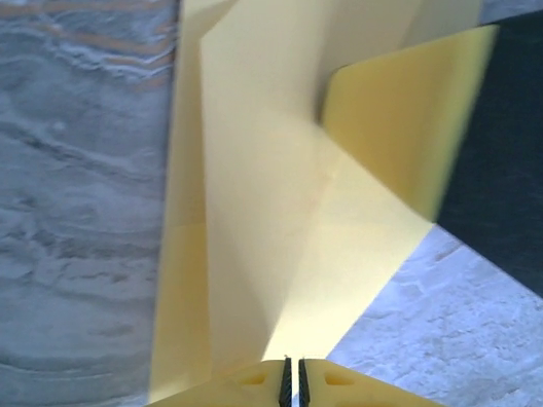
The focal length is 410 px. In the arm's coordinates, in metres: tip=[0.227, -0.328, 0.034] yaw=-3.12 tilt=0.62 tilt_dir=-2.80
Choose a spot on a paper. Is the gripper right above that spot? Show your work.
Paper: pixel (285, 237)
Spot straight below the gripper: (252, 342)
Offset right in the picture ≈ 0.010 m
Offset up in the picture ≈ 0.028 m
Picture right, in the arm's axes = (cos(yaw), sin(yaw)) = (cos(-3.12), sin(-3.12)) = (-1.000, -0.022)
Picture up, in the arm's axes = (-sin(yaw), cos(yaw)) = (0.022, -1.000)
Move = offset right × picture right + offset up × picture up = 0.010 × (-1.000, -0.022) + 0.028 × (0.022, -1.000) = (-0.009, -0.028) m
Goal = tip + move = (0.227, -0.328) + (-0.009, -0.028) = (0.218, -0.356) m
Length of the move = √((-0.009)² + (-0.028)²) = 0.029 m
Lined up (within 0.02 m)? 0.029 ≥ 0.02, so no
